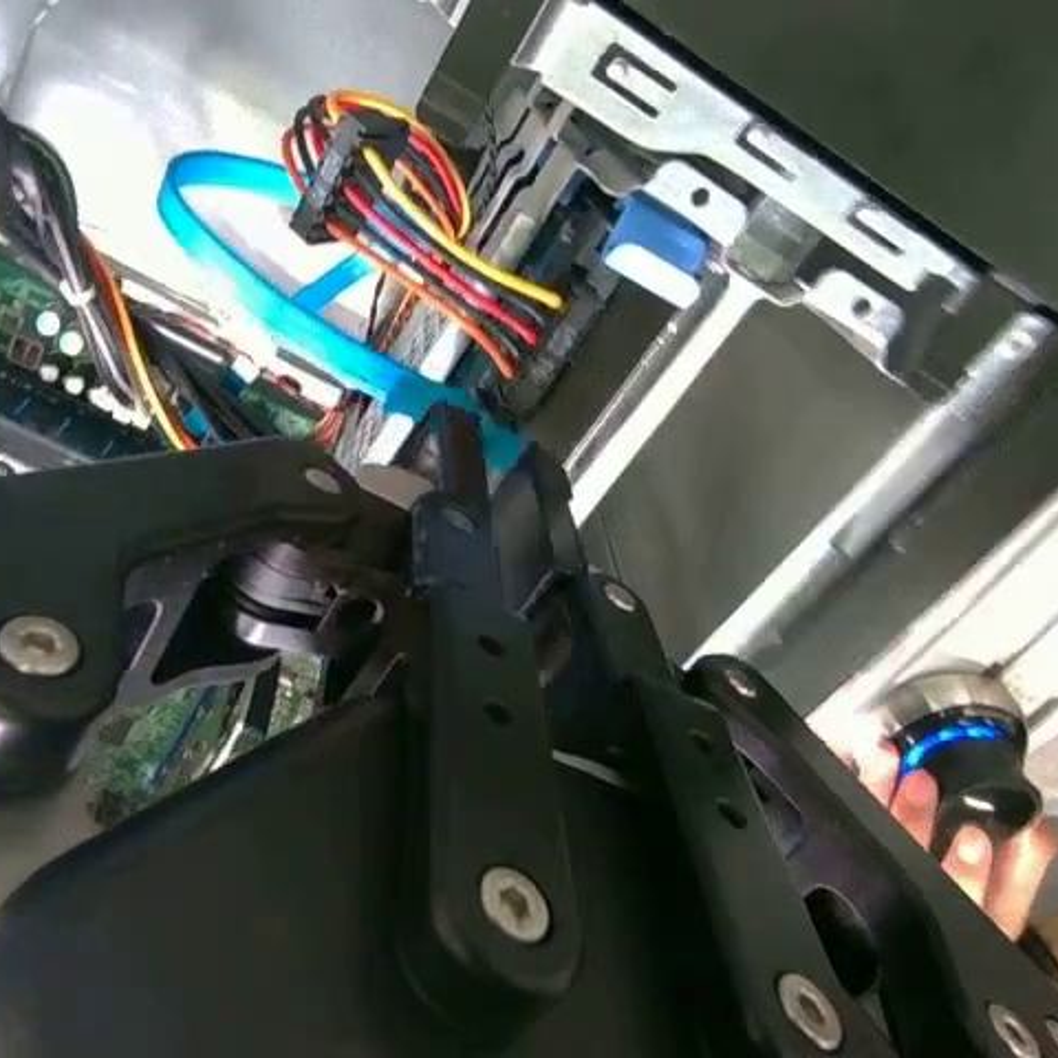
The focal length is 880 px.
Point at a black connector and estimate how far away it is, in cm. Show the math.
Position in the image: (358, 131)
Opposite edges: (293, 228), (387, 117)
Size in pixels = sqrt((387 - 293)^2 + (228 - 117)^2) = 145 px
Real size: about 2.5 cm
Depth = focal length * real size / size in pixels = 880 * 2.5 / 145 = 15.2 cm
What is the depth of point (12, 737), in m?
0.063
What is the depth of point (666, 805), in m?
0.083
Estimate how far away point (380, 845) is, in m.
0.070
